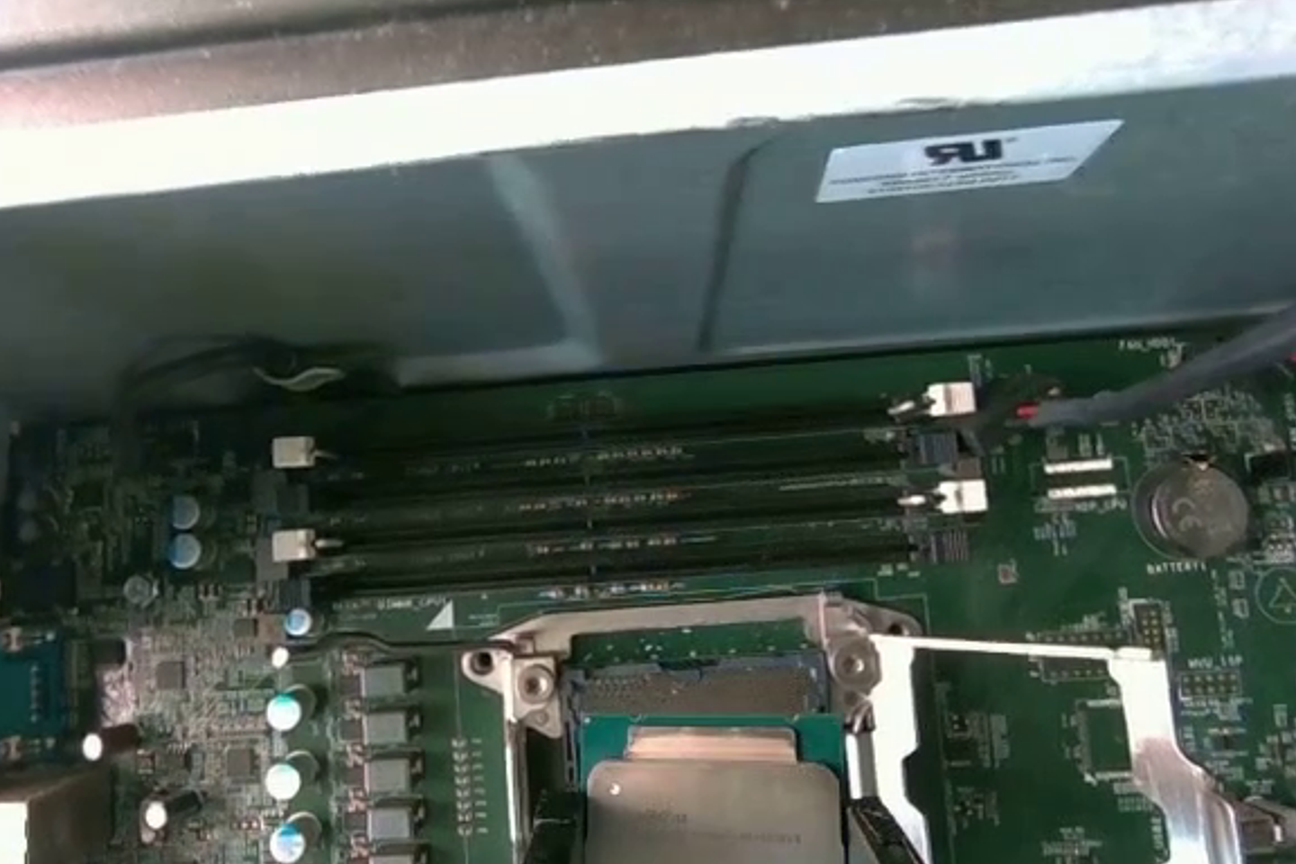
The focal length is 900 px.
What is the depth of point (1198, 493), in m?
0.193
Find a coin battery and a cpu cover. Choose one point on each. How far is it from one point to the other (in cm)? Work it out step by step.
Coin battery: pixel (1184, 505), depth ≈ 19.2 cm
Cpu cover: pixel (1184, 790), depth ≈ 14.0 cm
Gap across the image ≈ 5.3 cm
Depth gap = 19.2 - 14.0 = 5.2 cm
Distance = sqrt(gap across the image^2 + depth gap^2) = sqrt(5.3^2 + 5.2^2) = 7.4 cm
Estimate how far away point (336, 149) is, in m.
0.062
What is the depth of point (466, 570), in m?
0.206
